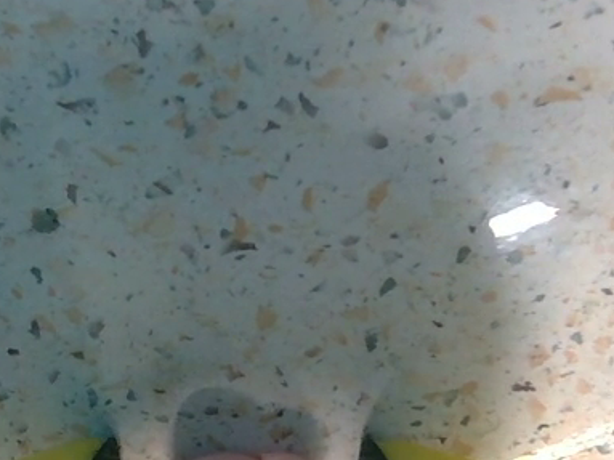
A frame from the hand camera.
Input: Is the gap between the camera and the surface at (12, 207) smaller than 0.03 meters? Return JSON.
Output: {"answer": false}
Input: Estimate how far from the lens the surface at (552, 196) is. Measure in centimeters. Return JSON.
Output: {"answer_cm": 7.8}
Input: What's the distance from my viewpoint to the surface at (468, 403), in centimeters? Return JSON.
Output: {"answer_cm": 8.9}
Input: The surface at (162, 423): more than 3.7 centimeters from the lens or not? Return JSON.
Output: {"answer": true}
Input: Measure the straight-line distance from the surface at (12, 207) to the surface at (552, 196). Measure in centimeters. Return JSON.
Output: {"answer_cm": 6.5}
